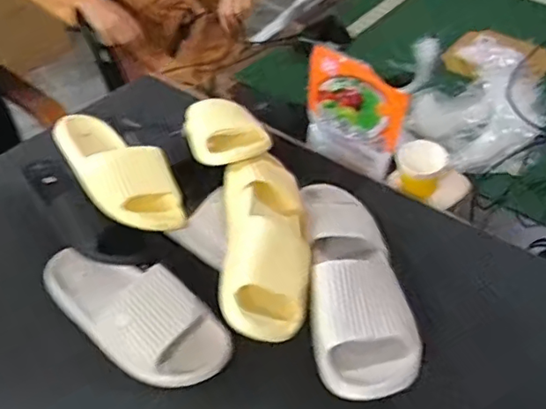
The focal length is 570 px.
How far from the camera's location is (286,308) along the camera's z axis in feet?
2.09

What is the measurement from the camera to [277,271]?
0.64 meters

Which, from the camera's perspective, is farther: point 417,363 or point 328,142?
point 328,142

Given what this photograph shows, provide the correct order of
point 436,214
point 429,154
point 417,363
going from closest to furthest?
point 417,363 < point 436,214 < point 429,154

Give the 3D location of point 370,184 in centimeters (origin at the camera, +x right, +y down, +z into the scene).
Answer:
(15.2, -3.1, 89.4)

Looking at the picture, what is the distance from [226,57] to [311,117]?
0.47 metres

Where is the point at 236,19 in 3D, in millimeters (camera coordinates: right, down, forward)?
(-87, -439, 1359)

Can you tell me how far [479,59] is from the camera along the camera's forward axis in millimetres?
1302

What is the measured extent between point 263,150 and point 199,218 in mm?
129

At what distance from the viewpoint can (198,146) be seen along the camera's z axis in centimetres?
82.4

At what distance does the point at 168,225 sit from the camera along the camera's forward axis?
745 mm

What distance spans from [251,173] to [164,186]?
117mm

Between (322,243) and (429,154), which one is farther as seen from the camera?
(429,154)

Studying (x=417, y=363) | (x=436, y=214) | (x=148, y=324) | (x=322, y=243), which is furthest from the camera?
(x=436, y=214)

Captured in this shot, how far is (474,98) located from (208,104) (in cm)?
70.0

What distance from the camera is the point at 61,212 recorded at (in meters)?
0.78

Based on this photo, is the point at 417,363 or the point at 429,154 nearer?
the point at 417,363

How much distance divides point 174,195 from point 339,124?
33.7 centimetres

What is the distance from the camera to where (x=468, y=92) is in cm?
128.4

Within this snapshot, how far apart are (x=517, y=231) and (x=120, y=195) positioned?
0.68 m

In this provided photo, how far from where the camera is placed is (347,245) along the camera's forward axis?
2.395 ft

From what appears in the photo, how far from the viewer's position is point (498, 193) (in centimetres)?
106.3

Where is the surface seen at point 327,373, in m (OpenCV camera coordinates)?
(0.058, 0.181, 0.614)
